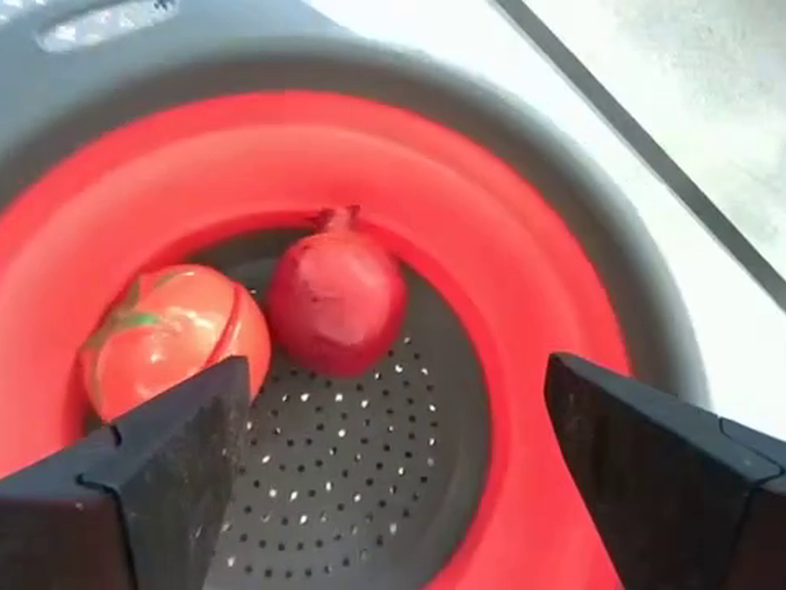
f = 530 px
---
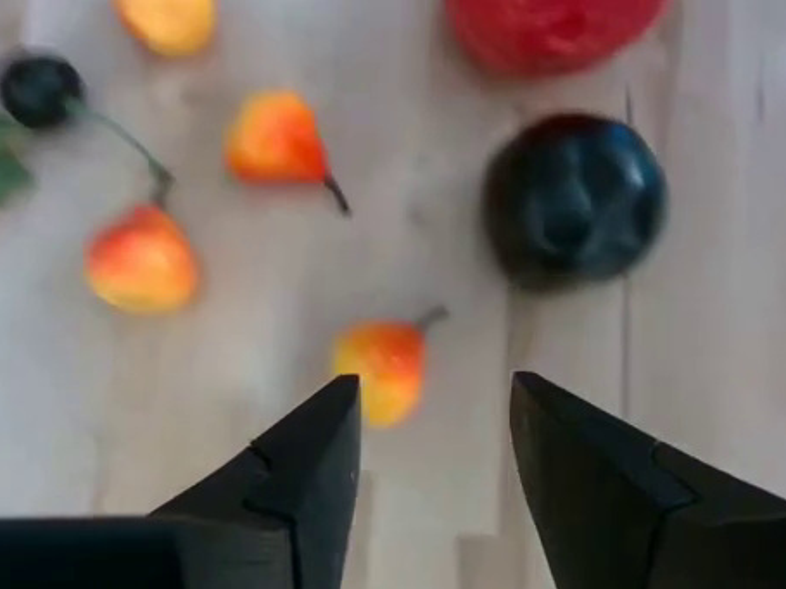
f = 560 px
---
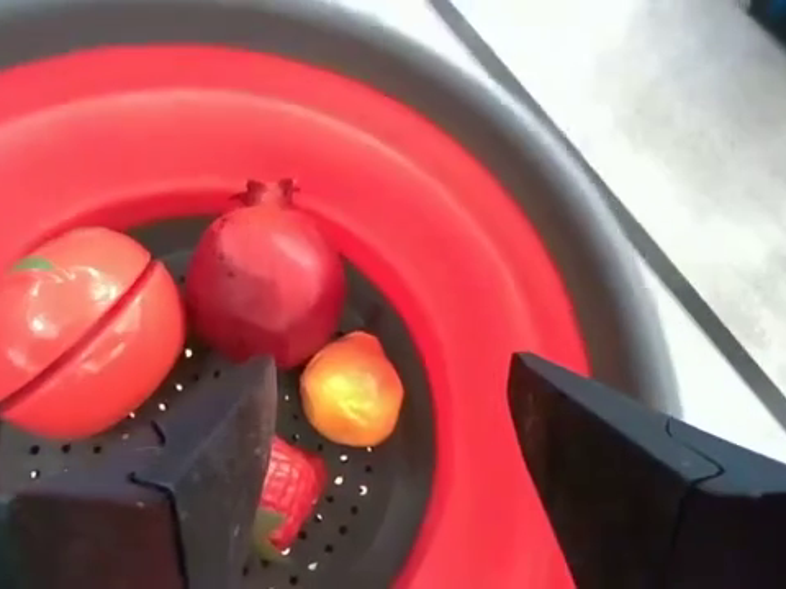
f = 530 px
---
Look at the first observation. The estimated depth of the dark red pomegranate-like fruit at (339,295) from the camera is 16 cm.
